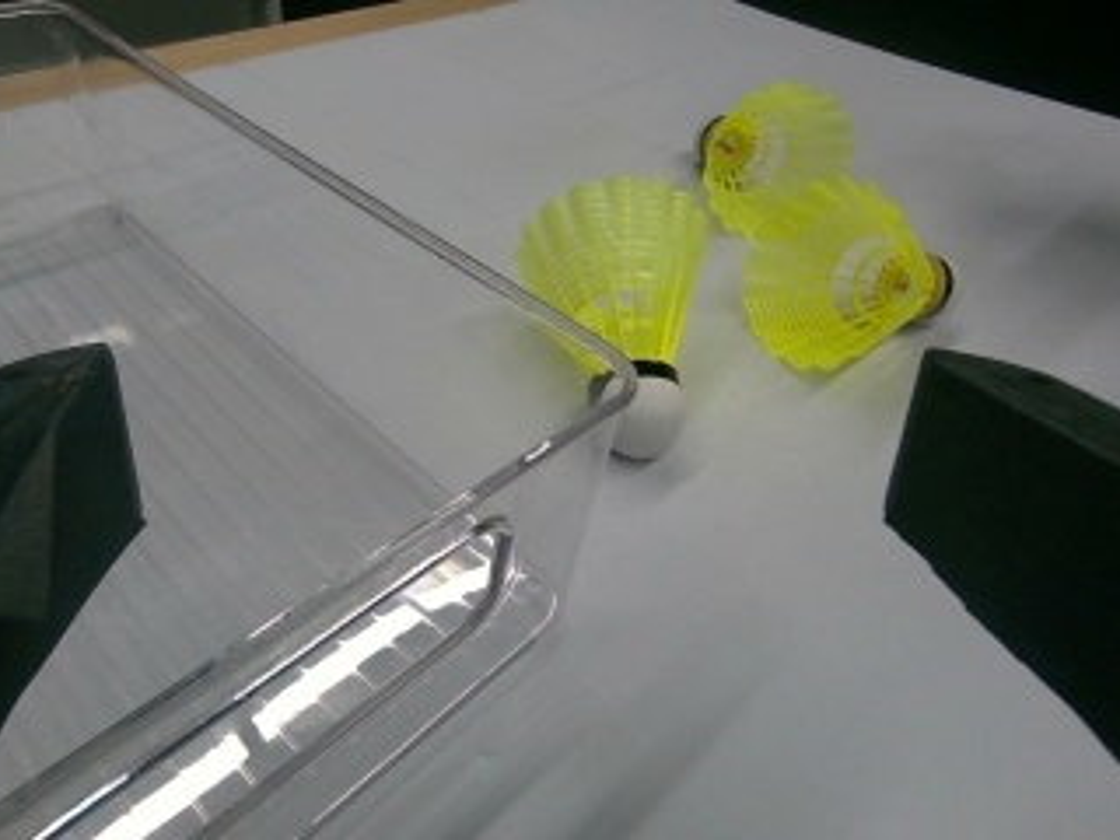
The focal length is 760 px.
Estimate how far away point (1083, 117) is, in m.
0.490
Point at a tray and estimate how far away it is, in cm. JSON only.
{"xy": [40, 204], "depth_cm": 30.4}
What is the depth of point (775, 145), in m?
0.322
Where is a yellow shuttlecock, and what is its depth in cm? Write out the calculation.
Position in the image: (845, 278)
Edge pixels: (797, 197), (873, 343)
Apparent size = √((873 - 797)² + (343 - 197)²) = 165 px
Physical size ≈ 5.8 cm
Distance = focal length · physical size / apparent size = 760 · 5.8 / 165 = 26.7 cm
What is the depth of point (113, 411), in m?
0.082
